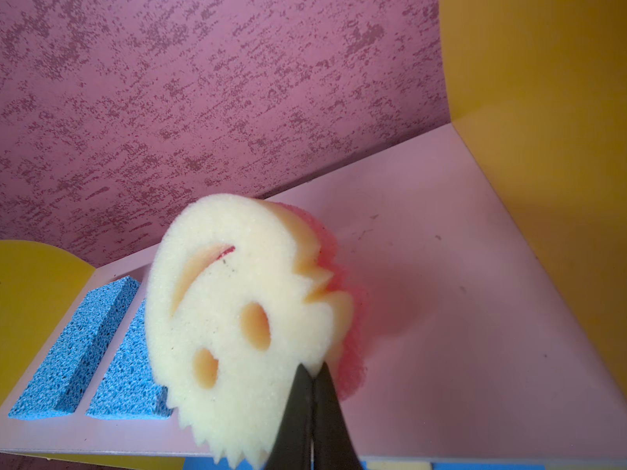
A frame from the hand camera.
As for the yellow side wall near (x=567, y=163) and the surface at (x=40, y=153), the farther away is the surface at (x=40, y=153).
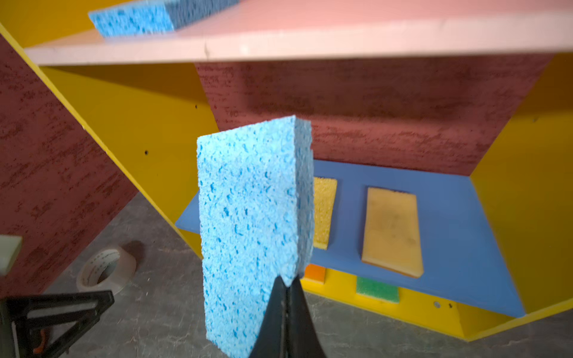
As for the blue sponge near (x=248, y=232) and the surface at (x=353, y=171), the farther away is the surface at (x=353, y=171).
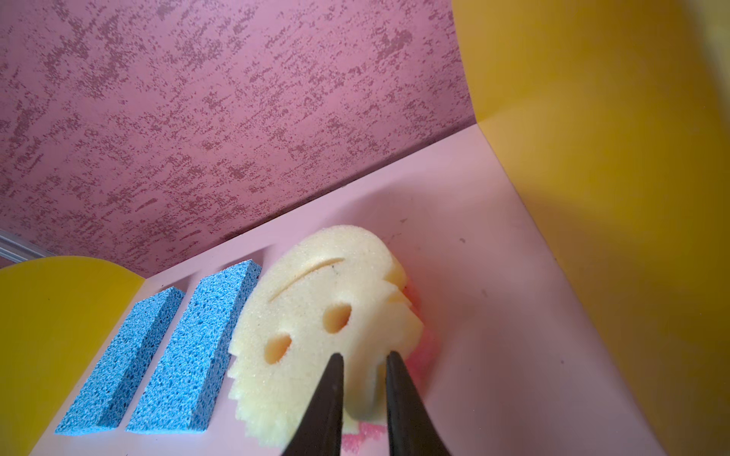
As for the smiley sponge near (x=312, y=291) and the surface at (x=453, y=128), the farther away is the surface at (x=453, y=128).
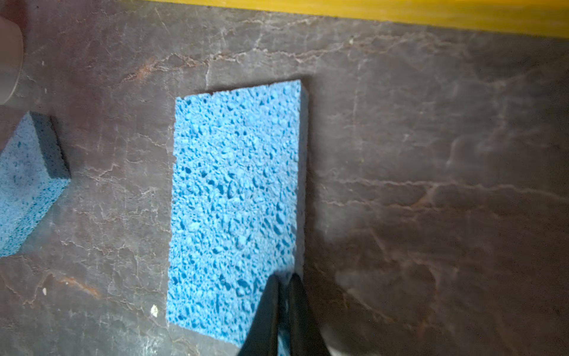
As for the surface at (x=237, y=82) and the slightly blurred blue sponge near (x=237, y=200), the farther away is the surface at (x=237, y=82).
